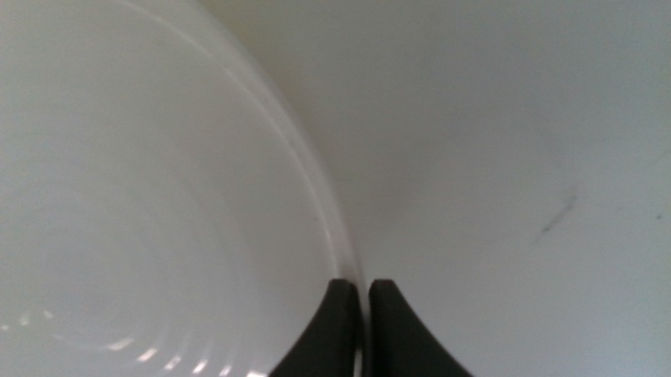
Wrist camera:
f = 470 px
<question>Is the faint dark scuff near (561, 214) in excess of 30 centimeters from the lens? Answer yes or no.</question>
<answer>No</answer>
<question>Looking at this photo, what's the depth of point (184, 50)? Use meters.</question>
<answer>Somewhere near 0.136 meters.</answer>
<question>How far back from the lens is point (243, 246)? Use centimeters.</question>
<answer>Point (243, 246) sits about 14.5 centimeters away.</answer>
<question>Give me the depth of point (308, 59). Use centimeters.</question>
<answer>Approximately 15.9 centimeters.</answer>
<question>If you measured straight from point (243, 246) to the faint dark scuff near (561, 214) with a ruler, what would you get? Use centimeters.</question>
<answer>roughly 10.7 centimeters</answer>
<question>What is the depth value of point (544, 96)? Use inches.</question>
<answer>Estimated at 6.1 inches.</answer>
